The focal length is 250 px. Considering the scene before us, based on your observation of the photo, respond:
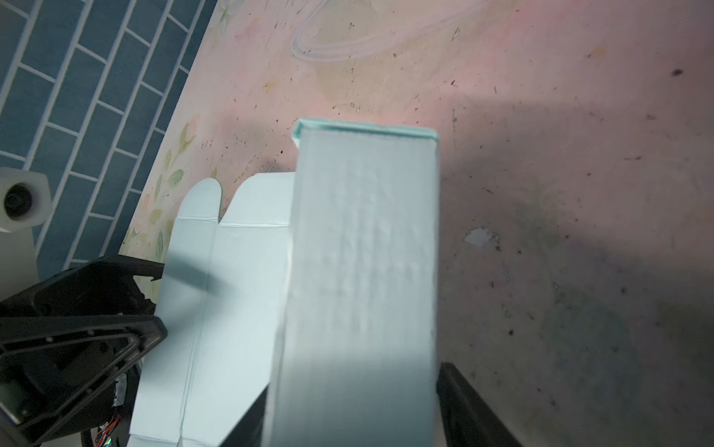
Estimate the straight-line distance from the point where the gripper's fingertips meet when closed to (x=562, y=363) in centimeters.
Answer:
9.3

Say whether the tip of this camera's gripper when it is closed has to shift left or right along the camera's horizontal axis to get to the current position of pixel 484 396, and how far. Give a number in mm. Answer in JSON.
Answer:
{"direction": "right", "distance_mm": 62}

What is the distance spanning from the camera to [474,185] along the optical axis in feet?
0.49

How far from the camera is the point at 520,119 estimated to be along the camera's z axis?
0.473ft

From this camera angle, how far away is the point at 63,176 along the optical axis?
440 mm

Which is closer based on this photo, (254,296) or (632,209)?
(632,209)

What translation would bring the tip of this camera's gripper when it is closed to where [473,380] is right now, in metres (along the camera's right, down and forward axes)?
(0.058, 0.021, 0.037)

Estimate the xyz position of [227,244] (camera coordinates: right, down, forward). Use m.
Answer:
(-0.104, 0.008, 0.192)

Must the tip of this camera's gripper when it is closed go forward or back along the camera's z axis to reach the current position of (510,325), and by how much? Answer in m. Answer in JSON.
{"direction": "forward", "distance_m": 0.033}

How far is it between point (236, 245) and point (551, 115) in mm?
216

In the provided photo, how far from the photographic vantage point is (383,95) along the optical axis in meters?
0.20

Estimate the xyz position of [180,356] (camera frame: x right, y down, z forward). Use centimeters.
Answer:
(-13.4, 8.4, 18.4)

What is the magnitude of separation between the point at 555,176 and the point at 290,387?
14.9 cm

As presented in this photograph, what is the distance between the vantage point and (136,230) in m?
0.45

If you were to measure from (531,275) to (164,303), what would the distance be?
25.0 centimetres

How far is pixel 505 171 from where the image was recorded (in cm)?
14.3

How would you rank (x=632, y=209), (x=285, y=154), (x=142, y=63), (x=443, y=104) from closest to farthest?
(x=632, y=209) < (x=443, y=104) < (x=285, y=154) < (x=142, y=63)

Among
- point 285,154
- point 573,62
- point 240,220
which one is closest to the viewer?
point 573,62

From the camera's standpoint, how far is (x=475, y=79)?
164 mm

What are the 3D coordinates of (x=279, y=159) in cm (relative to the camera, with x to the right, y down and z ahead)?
(-8.7, -7.1, 26.1)

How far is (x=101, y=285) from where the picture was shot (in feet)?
0.68

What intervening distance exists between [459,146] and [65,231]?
684 millimetres

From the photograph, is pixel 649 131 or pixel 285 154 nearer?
pixel 649 131

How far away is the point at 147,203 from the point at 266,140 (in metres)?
0.33

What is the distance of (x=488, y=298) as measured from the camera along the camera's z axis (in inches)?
5.30

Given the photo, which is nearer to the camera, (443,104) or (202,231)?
(443,104)

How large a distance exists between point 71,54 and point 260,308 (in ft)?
1.82
